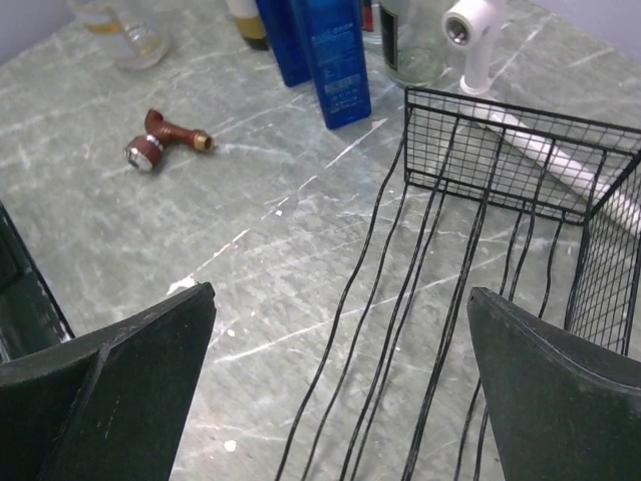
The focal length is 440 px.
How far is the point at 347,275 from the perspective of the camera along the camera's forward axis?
0.460 metres

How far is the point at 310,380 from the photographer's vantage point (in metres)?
0.425

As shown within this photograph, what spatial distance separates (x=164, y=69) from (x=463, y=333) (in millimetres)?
539

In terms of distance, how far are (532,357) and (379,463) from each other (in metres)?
0.341

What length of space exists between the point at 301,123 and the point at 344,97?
7.9 cm

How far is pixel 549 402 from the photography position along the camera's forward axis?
8.2 centimetres

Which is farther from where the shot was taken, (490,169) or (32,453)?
(490,169)

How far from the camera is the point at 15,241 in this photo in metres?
0.557

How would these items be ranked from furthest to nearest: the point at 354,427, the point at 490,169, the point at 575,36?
the point at 575,36
the point at 490,169
the point at 354,427

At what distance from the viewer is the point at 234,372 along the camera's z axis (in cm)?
44.3

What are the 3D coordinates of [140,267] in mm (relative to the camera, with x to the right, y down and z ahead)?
(-203, 31, 512)

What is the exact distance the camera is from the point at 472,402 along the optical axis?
1.254 ft

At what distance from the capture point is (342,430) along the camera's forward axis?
0.401 metres

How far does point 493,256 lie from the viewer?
1.432 feet

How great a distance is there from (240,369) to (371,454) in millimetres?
151

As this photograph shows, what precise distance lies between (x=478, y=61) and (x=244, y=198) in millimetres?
298

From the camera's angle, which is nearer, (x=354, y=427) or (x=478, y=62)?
(x=354, y=427)

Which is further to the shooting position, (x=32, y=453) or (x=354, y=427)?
(x=354, y=427)

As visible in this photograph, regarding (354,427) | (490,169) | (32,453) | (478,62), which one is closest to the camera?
(32,453)

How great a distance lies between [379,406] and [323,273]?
144 mm

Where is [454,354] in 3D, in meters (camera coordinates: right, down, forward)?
(0.129, 0.109, 0.406)

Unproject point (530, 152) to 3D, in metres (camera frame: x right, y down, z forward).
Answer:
(0.230, -0.097, 0.458)

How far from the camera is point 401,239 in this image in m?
0.464
